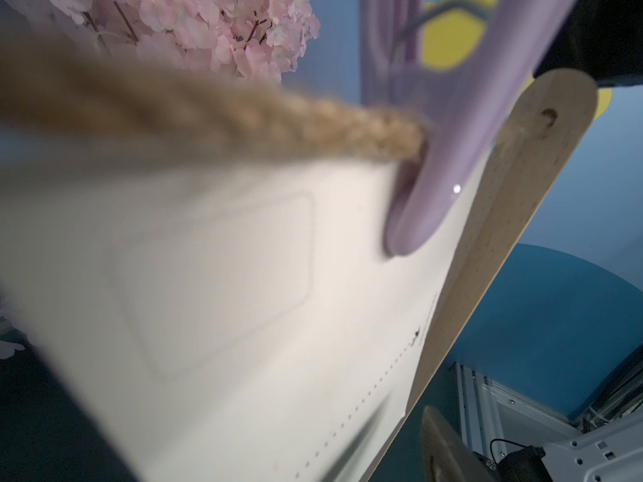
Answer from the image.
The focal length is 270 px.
Looking through the camera, point column 349, row 298 is about 0.06 m away.
The distance from the camera to point column 425, row 374 comes out to 0.17 m.
Comparing point column 566, row 278 with point column 405, row 414, the nearer to the camera is point column 405, row 414.
